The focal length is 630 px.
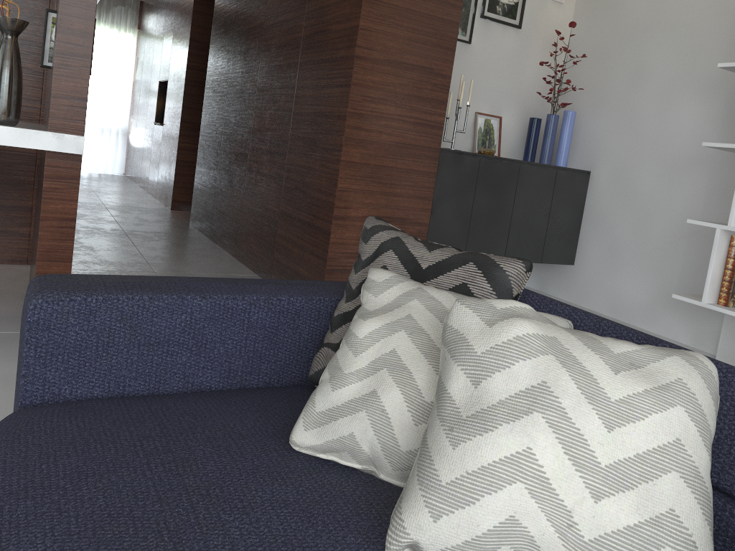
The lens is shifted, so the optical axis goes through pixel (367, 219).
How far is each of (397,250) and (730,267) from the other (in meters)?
2.12

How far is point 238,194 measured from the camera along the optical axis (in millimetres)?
4342

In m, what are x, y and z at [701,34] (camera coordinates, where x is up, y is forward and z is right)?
(0.96, 3.29, 1.73)

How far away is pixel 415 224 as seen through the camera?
3247mm

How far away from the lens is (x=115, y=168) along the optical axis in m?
9.15

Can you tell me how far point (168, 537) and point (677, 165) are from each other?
3.24m

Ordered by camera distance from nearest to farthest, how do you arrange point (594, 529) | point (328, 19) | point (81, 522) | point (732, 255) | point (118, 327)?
point (594, 529)
point (81, 522)
point (118, 327)
point (732, 255)
point (328, 19)

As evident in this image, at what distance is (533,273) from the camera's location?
166 inches

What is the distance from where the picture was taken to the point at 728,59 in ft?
10.3

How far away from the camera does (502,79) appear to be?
3.90 meters

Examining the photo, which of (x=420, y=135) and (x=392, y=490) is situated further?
(x=420, y=135)

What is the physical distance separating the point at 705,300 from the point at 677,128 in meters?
1.01

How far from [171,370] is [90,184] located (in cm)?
678

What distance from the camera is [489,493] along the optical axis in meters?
0.80

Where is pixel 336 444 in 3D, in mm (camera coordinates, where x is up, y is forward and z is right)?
(-361, 1016, -49)

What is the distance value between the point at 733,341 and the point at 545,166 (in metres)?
1.32

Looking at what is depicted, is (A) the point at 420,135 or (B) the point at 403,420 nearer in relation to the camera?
(B) the point at 403,420

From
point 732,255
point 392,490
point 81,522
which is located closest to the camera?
point 81,522

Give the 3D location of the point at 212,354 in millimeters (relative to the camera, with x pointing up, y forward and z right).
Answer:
(-287, 1338, -326)

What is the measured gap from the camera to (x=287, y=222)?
3521mm

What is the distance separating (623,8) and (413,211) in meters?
1.83

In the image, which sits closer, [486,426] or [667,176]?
[486,426]

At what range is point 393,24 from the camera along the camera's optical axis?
118 inches
